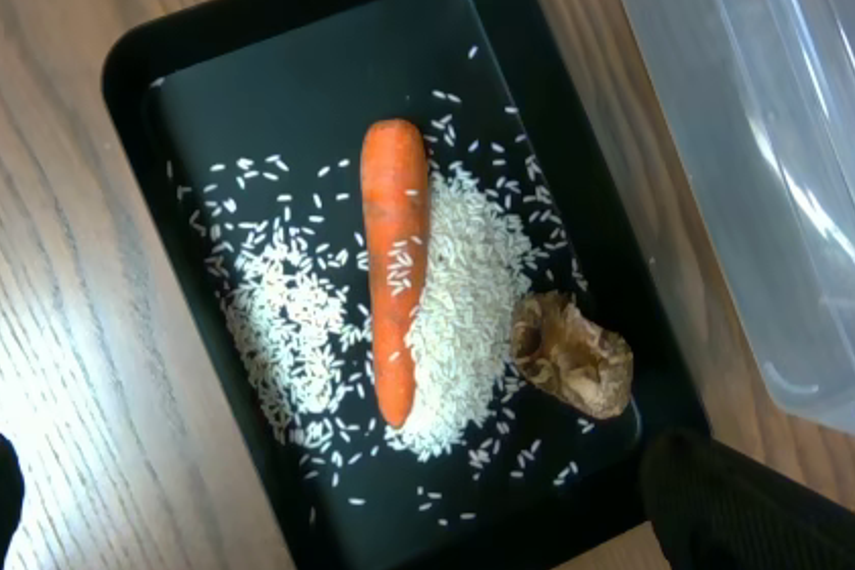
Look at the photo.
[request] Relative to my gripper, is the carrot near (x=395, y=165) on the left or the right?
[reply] right
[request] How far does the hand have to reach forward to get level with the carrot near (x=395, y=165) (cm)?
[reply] ~19.9 cm
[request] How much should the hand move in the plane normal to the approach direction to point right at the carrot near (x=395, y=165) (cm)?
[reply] right by 2.7 cm, down by 2.9 cm
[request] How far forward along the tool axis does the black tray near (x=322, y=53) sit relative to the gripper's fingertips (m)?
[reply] ~0.244 m
